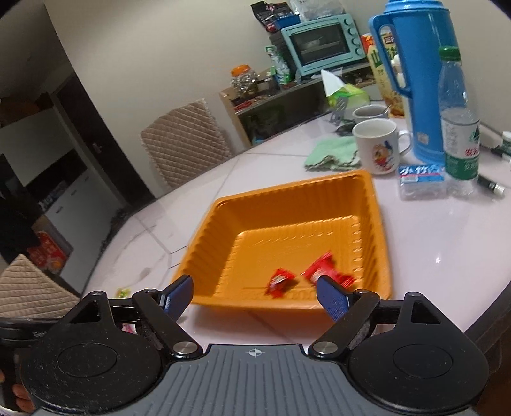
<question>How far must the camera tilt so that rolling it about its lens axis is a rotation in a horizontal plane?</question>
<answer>57 degrees</answer>
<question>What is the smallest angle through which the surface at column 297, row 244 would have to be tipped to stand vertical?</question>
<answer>90 degrees</answer>
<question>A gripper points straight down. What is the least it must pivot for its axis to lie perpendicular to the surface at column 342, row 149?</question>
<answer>7 degrees</answer>
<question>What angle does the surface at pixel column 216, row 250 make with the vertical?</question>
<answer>17 degrees</answer>
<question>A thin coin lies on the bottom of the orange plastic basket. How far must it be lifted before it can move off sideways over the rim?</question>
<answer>0.066 metres</answer>
